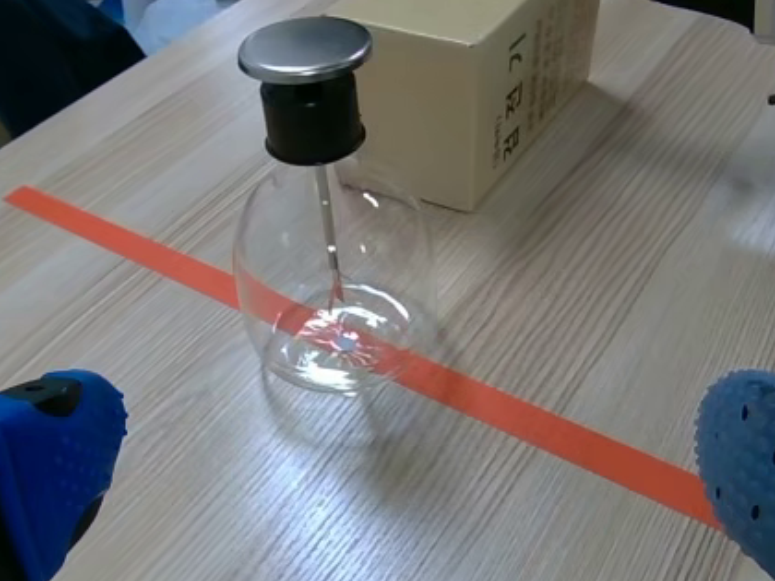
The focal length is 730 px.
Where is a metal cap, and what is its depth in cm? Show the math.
Position in the image: (309, 48)
Edge pixels: (238, 50), (369, 50)
Span in the image = 369 - 238 = 131 px
Actual span ~ 4.7 cm
Distance from the camera = focal length * actual span / span in the image = 730 * 4.7 / 131 = 26.2 cm
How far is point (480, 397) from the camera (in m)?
0.338
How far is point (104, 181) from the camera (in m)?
0.500
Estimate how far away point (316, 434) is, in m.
0.335
